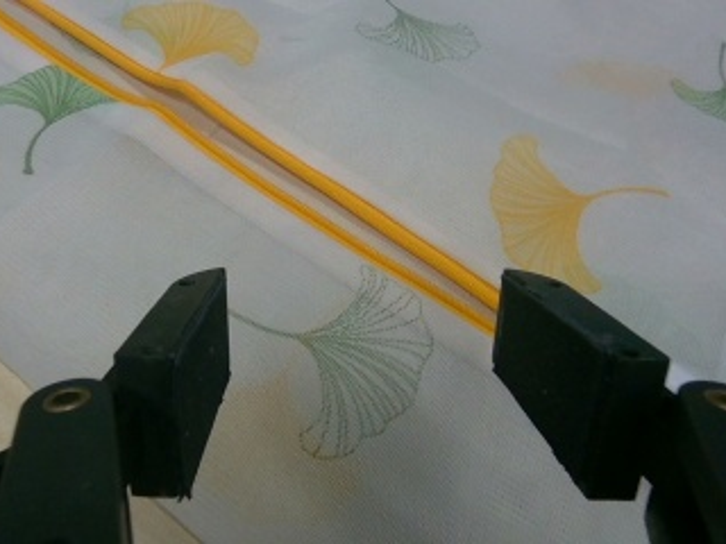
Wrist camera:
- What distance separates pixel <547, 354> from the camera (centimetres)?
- I'd estimate 8.3 centimetres.
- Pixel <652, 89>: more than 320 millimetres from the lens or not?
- No.
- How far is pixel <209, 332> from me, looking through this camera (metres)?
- 0.081 metres, roughly.
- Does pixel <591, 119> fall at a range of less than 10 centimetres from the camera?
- No.
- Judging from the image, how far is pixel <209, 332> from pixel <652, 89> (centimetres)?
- 20.2 centimetres
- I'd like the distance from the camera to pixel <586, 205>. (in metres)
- Roughly 0.166 metres.
